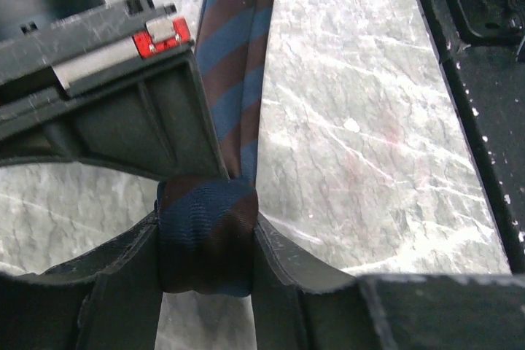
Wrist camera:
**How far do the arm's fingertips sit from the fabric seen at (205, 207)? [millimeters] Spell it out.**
twenty-two millimetres

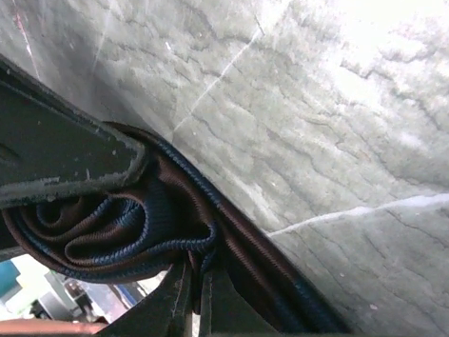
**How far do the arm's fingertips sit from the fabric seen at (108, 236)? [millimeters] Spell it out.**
thirty-five millimetres

